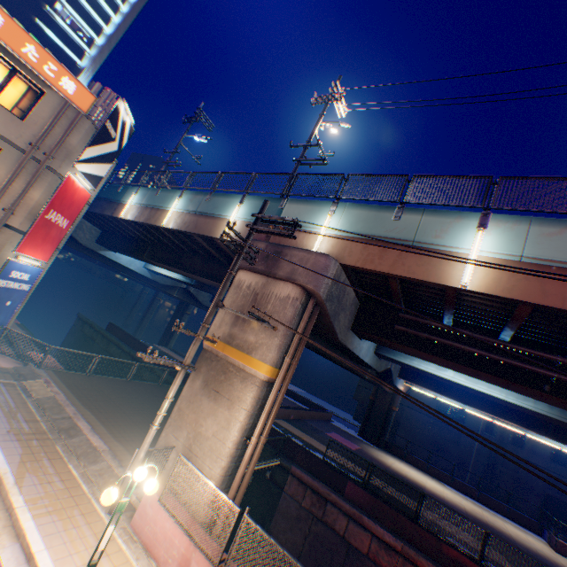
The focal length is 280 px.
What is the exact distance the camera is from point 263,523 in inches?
614

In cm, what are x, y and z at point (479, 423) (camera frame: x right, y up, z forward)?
(2645, -1893, 3822)

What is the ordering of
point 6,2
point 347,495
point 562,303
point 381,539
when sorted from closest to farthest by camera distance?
point 562,303 → point 381,539 → point 347,495 → point 6,2

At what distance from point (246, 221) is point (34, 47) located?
10.5 metres

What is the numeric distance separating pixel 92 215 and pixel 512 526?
43948 mm

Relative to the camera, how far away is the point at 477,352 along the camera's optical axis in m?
9.91

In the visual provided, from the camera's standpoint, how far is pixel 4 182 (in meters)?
11.5

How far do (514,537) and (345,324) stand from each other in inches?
962

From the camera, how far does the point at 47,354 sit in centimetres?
1380

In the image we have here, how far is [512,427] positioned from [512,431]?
55.9 ft

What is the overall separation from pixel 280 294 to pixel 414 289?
485 centimetres

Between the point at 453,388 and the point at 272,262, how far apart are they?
21900 millimetres

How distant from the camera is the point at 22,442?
28.4ft

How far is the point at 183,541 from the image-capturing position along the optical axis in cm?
661

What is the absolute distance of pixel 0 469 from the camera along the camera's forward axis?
24.1ft

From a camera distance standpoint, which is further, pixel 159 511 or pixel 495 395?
pixel 495 395

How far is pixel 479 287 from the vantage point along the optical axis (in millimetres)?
7898

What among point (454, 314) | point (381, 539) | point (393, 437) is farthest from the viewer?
point (393, 437)

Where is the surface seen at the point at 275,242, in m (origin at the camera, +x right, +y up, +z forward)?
(-0.32, 1.74, 12.01)

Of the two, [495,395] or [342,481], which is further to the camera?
[342,481]

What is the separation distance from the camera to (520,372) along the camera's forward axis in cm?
945

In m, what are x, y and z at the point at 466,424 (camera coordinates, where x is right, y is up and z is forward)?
(25.05, -19.35, 38.81)

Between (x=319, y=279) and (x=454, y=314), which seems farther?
(x=454, y=314)
